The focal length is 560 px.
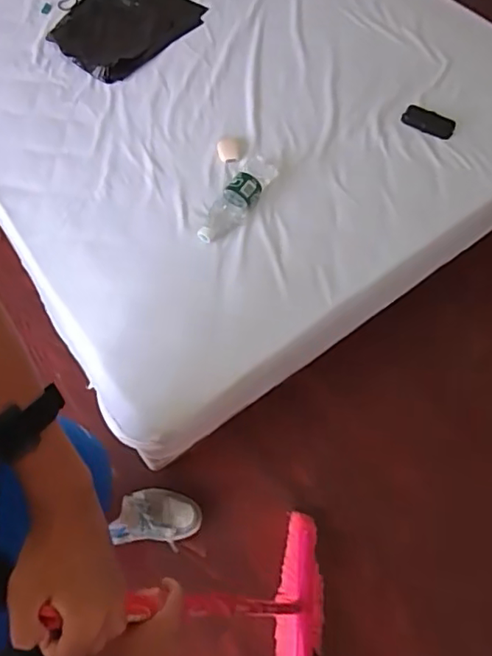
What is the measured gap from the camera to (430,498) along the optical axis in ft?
4.66

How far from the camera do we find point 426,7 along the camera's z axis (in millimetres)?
1449

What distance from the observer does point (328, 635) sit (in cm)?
135.4

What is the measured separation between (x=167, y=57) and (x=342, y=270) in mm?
723

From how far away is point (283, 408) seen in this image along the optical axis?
4.897ft

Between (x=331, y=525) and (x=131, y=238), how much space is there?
0.79 metres

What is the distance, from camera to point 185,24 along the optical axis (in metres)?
1.37

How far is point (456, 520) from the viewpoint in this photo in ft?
4.58

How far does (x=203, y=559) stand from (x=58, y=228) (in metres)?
0.80

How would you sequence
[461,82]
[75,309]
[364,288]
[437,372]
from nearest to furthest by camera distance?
[75,309]
[364,288]
[461,82]
[437,372]

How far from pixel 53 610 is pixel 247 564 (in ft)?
3.27

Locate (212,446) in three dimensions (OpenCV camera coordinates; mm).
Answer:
(-91, 276, 1440)

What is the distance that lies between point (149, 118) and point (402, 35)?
2.265ft

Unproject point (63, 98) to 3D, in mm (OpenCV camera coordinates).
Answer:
(-452, -576, 1266)

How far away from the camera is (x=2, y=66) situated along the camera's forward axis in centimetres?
130.7

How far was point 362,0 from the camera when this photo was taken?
1432mm

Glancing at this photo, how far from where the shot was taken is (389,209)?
1.23 m

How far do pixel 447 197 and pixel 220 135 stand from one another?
51.4 cm

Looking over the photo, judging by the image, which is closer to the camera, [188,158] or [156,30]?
[188,158]

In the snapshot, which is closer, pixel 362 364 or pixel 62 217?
pixel 62 217

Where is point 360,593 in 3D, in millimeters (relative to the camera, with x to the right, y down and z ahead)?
(227, 545, 1367)

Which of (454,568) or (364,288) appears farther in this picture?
(454,568)

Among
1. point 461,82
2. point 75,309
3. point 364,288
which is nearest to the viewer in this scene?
point 75,309
